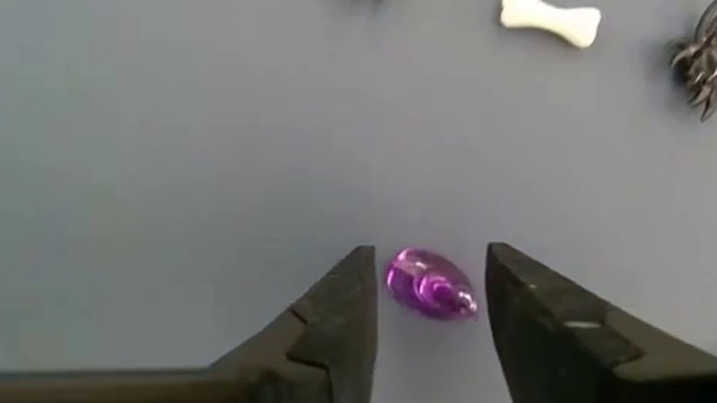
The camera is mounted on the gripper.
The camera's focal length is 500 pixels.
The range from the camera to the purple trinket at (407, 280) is 0.117 m.
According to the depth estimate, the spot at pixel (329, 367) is 0.061 m from the camera.
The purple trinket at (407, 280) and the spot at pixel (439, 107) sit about 0.042 m from each other.
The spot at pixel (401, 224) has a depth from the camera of 0.117 m.
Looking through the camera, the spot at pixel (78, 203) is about 0.108 m away.
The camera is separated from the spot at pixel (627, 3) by 0.123 m.
